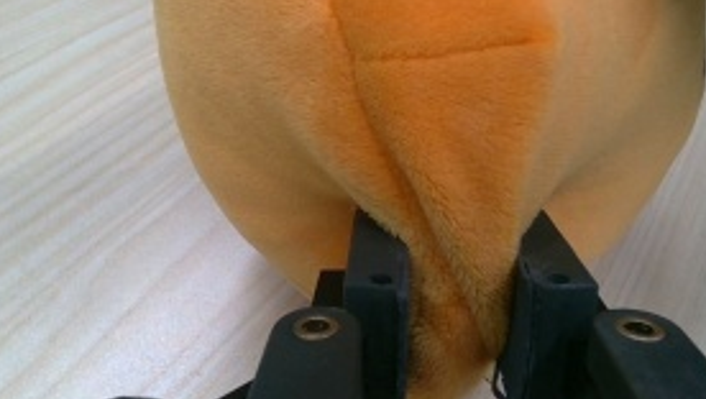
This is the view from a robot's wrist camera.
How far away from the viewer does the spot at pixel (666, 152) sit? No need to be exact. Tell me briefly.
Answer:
Around 12 centimetres.
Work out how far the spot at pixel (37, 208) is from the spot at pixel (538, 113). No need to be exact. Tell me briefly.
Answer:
16 centimetres
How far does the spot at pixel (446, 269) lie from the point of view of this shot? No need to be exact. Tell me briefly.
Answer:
Roughly 8 centimetres from the viewpoint.
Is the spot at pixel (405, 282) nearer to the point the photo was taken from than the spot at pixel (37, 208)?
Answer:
Yep
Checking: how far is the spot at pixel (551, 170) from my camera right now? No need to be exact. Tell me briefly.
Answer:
The depth is 8 centimetres.
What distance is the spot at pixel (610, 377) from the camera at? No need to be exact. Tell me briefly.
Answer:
6 centimetres.
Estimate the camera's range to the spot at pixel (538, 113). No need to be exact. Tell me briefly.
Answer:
I'd say 7 centimetres.
